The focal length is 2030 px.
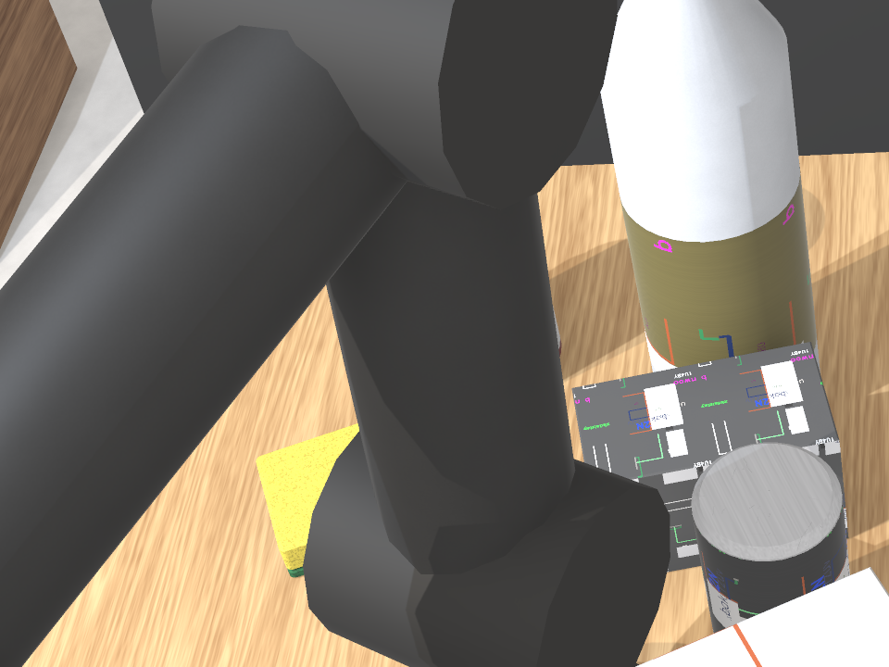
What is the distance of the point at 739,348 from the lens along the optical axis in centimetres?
101.1

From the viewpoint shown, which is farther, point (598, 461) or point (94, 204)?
point (598, 461)

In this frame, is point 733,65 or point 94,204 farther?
point 733,65

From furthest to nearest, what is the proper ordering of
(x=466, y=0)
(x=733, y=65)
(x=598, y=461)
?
1. (x=598, y=461)
2. (x=733, y=65)
3. (x=466, y=0)

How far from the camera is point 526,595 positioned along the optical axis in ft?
2.453

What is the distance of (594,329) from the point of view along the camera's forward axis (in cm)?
114.9

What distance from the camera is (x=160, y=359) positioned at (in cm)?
59.6

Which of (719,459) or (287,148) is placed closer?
(287,148)

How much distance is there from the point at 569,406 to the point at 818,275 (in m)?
0.163

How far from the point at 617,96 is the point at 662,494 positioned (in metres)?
0.196

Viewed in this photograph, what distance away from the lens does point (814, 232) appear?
1167mm

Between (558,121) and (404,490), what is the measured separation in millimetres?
166

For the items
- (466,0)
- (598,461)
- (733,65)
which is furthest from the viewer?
(598,461)

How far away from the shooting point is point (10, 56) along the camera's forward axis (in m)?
2.380

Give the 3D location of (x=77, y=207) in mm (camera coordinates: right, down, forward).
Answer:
(-112, -38, 617)

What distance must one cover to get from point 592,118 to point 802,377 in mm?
431

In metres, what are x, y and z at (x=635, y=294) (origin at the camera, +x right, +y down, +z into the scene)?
(0.110, -0.023, 1.162)

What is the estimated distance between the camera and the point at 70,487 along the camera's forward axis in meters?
0.593

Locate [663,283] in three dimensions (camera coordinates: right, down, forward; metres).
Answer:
(0.107, -0.025, 0.993)

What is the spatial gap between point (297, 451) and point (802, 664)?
511 millimetres

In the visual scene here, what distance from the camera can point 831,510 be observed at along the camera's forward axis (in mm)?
878

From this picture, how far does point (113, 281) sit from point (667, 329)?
1.550 feet

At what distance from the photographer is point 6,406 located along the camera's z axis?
590 mm
